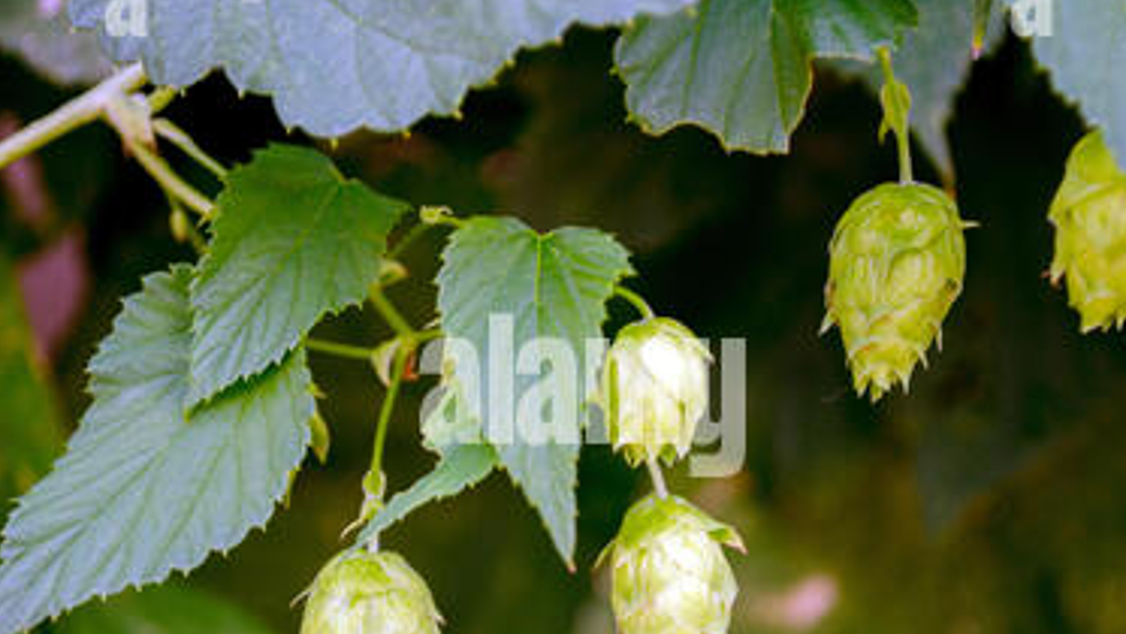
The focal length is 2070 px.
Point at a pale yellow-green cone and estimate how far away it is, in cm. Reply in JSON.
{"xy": [895, 282], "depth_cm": 32.2}
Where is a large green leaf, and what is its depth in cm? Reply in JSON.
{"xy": [149, 469], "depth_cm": 33.2}
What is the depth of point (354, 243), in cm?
33.7
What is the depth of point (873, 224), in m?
0.326
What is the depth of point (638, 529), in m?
0.330
